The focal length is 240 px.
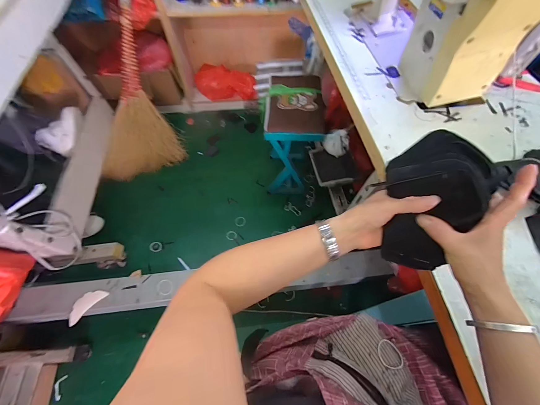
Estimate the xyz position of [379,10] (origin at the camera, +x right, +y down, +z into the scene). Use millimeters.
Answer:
(354, -617, 772)

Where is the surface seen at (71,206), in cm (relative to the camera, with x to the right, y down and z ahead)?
(-85.0, 1.9, 102.5)

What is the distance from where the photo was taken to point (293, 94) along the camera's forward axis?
1060mm

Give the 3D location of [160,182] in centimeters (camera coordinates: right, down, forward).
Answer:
(-65.0, -11.7, 142.6)

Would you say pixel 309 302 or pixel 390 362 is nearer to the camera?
pixel 390 362

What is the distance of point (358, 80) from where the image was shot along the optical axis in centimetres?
67.4

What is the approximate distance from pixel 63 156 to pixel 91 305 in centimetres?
69.7

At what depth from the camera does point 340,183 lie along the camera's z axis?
1.36m

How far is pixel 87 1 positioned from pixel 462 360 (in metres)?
1.81

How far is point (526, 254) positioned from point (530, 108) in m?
0.45

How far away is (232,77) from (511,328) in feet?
5.64

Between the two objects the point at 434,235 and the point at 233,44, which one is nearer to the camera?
the point at 434,235

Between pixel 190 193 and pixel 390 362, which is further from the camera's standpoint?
pixel 190 193

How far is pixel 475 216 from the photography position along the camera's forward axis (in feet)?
0.84

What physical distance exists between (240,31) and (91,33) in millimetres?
978

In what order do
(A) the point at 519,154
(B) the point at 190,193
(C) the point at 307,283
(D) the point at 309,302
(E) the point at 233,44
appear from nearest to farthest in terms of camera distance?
(A) the point at 519,154
(C) the point at 307,283
(D) the point at 309,302
(B) the point at 190,193
(E) the point at 233,44

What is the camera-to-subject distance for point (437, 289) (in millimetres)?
423

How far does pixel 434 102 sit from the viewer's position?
589 millimetres

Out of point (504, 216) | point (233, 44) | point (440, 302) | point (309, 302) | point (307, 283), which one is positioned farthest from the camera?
point (233, 44)

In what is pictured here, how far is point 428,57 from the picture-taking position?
556 millimetres

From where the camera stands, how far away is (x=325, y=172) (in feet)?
4.72

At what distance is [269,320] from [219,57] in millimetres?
1801

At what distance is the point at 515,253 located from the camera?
1.489 ft
